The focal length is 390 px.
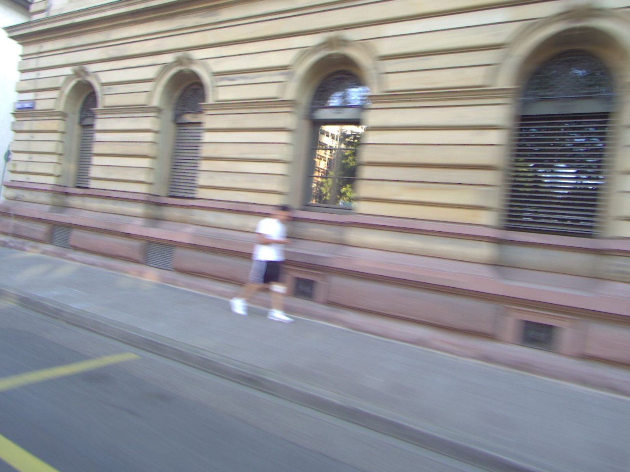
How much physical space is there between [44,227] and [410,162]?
30.5 ft

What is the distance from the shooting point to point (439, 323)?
532 centimetres

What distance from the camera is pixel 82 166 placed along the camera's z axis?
10.3m

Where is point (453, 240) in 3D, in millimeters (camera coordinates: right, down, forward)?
(1947, 67, 5449)

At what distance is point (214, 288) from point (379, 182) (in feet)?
11.6

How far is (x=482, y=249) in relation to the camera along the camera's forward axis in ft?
17.3

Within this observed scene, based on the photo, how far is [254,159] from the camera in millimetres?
7140

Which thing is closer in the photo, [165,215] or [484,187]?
[484,187]

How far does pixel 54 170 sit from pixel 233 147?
5.75 m

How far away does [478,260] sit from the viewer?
529cm

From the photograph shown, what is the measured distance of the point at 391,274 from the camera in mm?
5645

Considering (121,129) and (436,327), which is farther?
(121,129)

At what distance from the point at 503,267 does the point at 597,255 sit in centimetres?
111

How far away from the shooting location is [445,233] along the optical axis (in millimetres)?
5465

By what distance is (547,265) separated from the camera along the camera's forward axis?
5.21 meters

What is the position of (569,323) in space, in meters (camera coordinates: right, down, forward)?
(3.15, 1.05, 4.74)

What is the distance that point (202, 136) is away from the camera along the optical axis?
8468 mm

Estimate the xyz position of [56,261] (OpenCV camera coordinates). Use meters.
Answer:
(-6.00, 0.58, 9.09)

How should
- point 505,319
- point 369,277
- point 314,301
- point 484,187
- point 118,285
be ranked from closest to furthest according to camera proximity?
point 505,319, point 484,187, point 369,277, point 314,301, point 118,285

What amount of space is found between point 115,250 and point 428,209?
6662 mm

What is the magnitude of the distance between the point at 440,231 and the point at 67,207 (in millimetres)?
9530

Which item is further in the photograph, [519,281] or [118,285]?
[118,285]

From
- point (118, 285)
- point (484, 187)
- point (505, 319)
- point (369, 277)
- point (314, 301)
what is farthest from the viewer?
point (118, 285)
